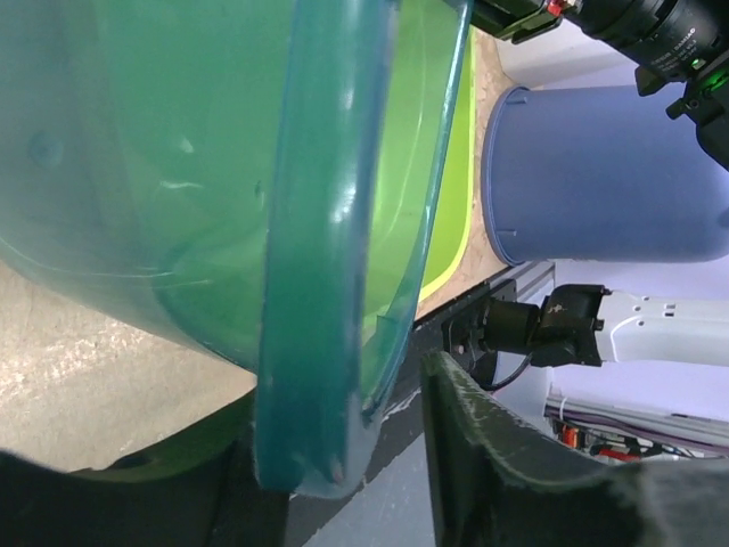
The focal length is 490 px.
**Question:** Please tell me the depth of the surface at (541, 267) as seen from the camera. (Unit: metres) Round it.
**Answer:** 0.77 m

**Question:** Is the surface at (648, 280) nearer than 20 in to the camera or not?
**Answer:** Nope

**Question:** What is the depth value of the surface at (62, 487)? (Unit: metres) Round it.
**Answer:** 0.04 m

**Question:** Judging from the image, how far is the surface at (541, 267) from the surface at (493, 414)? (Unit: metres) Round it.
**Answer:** 0.73 m

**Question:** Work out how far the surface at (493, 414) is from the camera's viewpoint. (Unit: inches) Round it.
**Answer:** 4 in

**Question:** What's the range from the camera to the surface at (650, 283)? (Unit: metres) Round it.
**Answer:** 0.74 m

